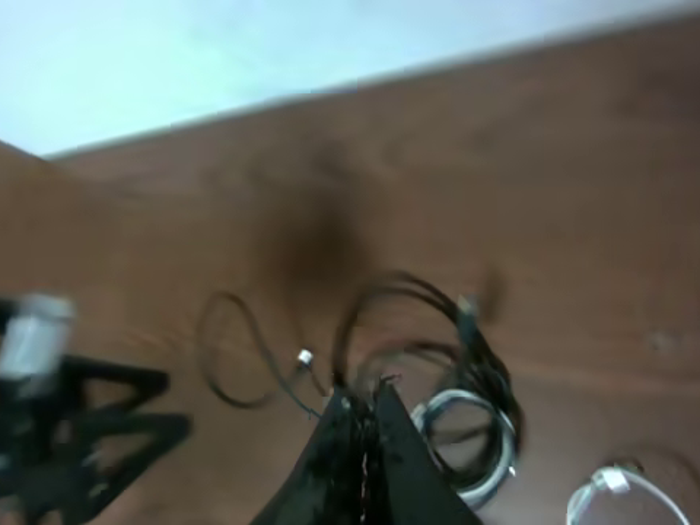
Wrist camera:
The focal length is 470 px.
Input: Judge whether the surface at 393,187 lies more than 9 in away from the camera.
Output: yep
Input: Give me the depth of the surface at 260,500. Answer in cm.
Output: Estimated at 51.6 cm.
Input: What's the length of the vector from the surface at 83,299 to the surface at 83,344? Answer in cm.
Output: Roughly 7.7 cm in a straight line.
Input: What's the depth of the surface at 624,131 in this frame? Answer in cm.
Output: Roughly 42.6 cm.
